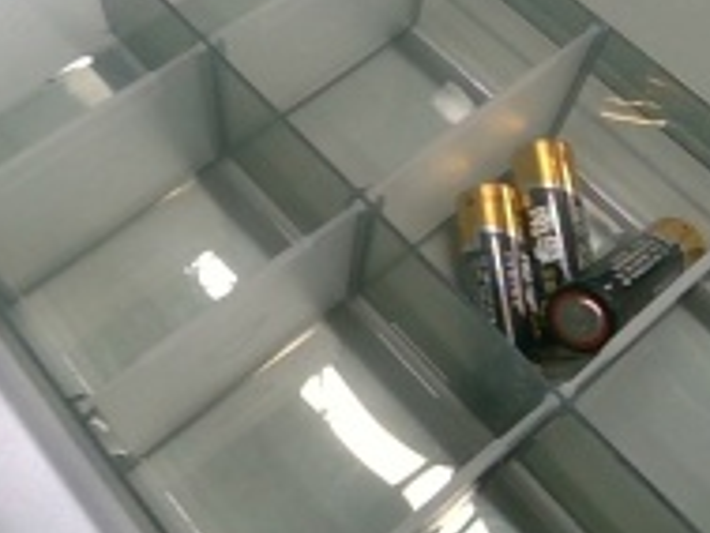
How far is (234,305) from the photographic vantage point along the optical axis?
14.2cm

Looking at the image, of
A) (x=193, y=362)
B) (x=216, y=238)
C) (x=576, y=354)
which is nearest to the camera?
(x=193, y=362)

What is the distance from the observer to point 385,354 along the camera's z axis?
0.179 meters

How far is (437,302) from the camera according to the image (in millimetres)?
152

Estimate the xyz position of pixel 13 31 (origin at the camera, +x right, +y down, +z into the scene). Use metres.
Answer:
(-0.079, -0.054, 0.184)

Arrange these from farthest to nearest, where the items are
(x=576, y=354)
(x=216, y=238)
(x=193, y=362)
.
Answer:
(x=216, y=238)
(x=576, y=354)
(x=193, y=362)

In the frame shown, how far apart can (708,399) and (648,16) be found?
102mm

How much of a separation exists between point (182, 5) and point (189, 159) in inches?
2.15

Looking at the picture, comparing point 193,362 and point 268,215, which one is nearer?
point 193,362

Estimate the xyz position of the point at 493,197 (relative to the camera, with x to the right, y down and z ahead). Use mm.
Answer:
(30, -15, 182)

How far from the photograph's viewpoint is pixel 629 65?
0.174 metres

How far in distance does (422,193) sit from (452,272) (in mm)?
26

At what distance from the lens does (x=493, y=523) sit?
0.540 ft

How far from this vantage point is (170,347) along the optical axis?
135mm

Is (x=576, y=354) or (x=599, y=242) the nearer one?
(x=576, y=354)

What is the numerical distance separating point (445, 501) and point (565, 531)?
0.047m

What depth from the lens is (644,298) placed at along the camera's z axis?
0.530 feet

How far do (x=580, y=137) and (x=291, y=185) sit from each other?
0.246ft

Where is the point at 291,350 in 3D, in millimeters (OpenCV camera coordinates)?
(-14, 19, 178)

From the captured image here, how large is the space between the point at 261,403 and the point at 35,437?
49 millimetres

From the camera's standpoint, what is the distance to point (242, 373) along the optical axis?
0.566ft

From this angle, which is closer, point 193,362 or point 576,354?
point 193,362

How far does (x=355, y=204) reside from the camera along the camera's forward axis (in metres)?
0.149
